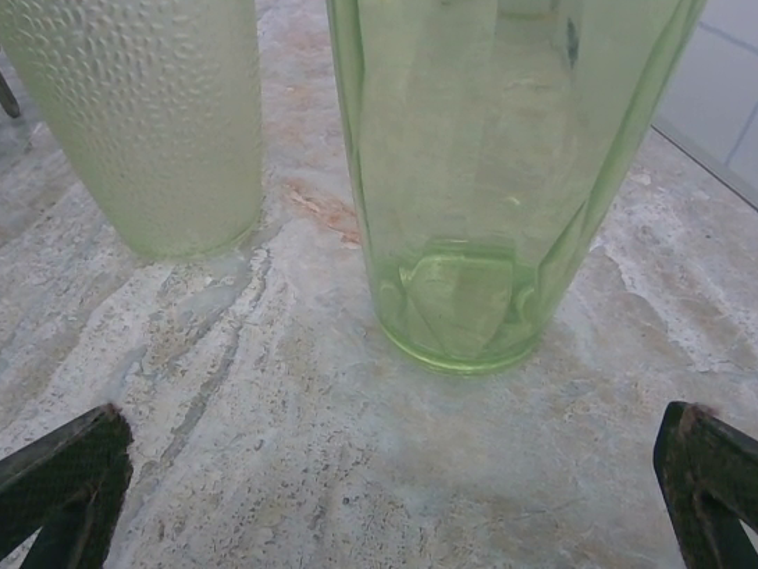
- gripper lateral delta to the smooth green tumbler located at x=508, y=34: 0.02 metres right.
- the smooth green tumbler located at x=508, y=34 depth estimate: 0.09 metres.
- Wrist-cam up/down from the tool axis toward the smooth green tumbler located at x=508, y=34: Up.
